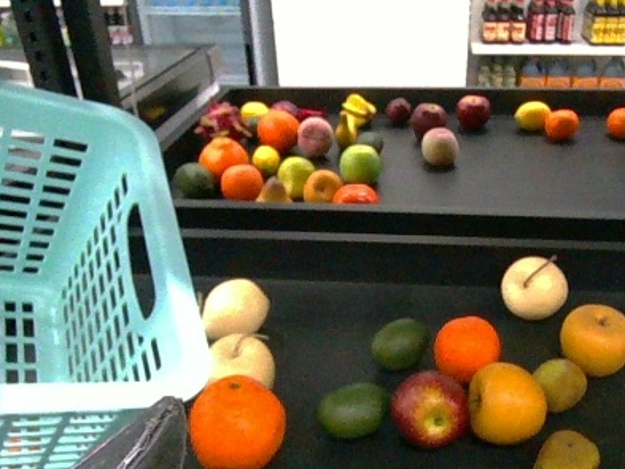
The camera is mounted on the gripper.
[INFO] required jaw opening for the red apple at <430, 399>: 7.7 cm.
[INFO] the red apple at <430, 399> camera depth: 63.4 cm.
